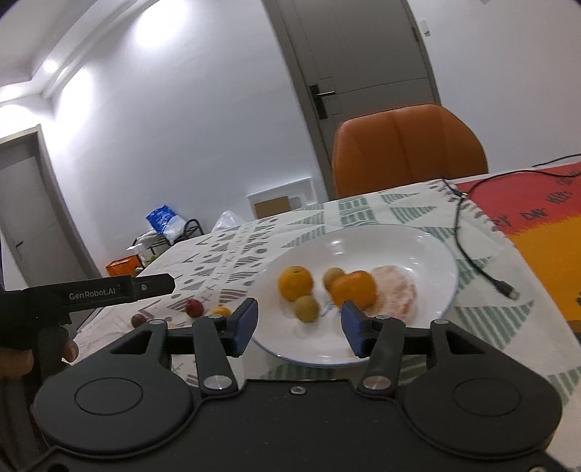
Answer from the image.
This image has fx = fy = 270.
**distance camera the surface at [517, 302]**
about 0.6 feet

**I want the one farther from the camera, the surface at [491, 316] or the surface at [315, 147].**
the surface at [315, 147]

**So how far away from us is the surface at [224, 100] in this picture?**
about 5.4 feet

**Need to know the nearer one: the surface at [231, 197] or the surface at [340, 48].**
the surface at [340, 48]

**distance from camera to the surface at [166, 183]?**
about 6.4 feet

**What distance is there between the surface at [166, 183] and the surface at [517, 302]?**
about 7.3 feet

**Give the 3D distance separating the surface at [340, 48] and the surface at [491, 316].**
about 5.8 feet

